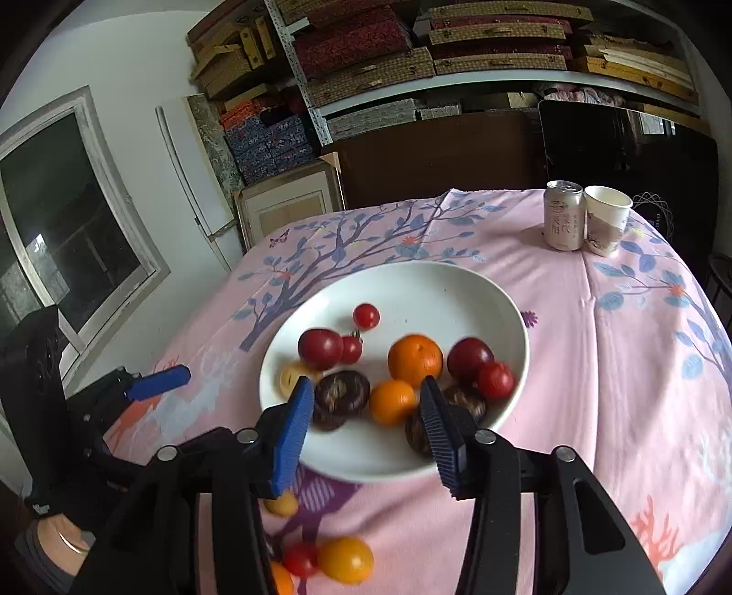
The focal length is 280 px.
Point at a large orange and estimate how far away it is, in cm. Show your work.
Position in the image: (415, 356)
Opposite edges: (390, 373), (438, 347)
Size in the image = √((438 − 390)² + (373 − 347)²) = 55 px
Actual size ≈ 4.4 cm
Distance = focal length × actual size / size in the image = 280 × 4.4 / 55 = 22.4 cm
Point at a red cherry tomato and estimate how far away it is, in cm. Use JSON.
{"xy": [497, 381], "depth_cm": 17.9}
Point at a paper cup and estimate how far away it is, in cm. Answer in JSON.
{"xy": [600, 211], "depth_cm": 24.9}
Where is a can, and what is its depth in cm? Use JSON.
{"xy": [562, 203], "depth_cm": 28.0}
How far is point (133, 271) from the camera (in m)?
0.995
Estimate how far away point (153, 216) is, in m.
0.992
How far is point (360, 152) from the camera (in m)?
1.063
